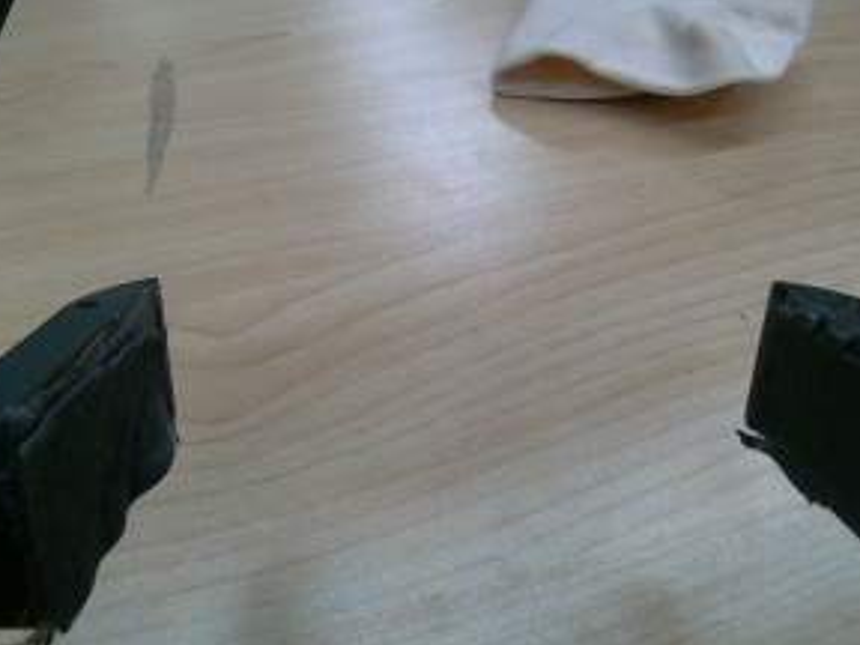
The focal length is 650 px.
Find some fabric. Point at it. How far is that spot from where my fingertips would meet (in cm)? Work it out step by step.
Where the fingertips would meet: at (449, 342), depth ≈ 11.4 cm
Fabric: at (625, 31), depth ≈ 21.2 cm
Ahead = object depth − fingertip depth = 21.2 − 11.4 = 9.8 cm
Right of the fingertips ≈ 6.6 cm
Down from the fingertips ≈ -9.6 cm
Total distance = √(ahead² + right² + down²) = √(9.8² + 6.6² + (-9.6)²) = 15.2 cm
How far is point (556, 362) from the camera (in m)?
0.147
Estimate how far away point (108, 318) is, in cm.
8.0
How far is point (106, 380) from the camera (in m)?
0.075
